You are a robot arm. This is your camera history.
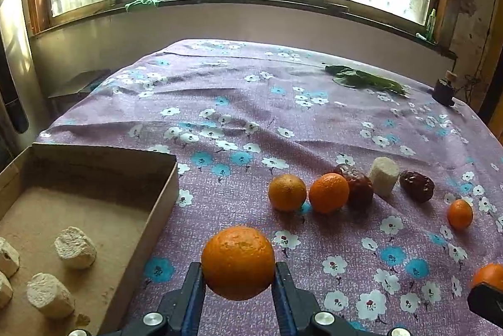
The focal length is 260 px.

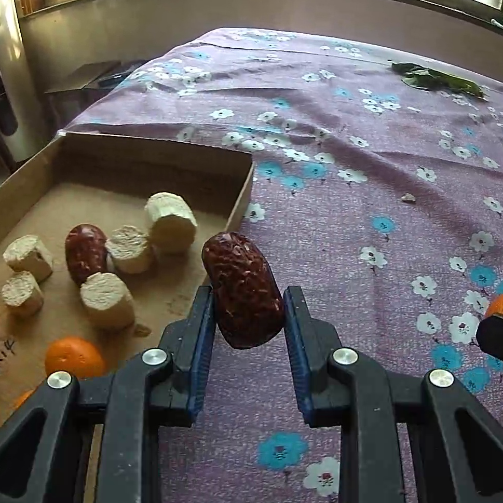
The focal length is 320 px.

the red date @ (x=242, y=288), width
around 0.023 m
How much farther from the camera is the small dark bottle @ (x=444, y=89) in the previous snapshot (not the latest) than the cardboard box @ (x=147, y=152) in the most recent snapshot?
0.184 m
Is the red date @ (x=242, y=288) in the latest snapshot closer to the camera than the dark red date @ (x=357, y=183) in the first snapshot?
yes
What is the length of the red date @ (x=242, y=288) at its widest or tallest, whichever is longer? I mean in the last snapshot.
around 0.044 m
